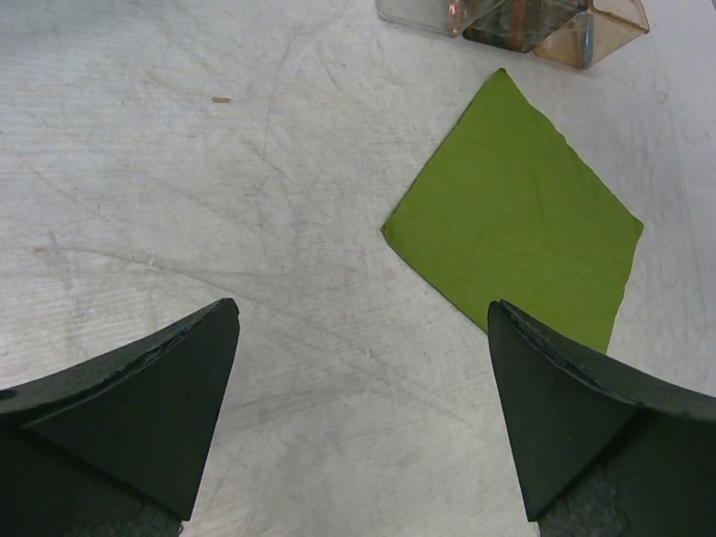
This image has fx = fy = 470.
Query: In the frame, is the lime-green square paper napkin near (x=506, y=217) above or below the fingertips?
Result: Above
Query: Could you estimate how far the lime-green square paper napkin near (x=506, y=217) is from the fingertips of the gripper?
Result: Approx. 23.2 cm
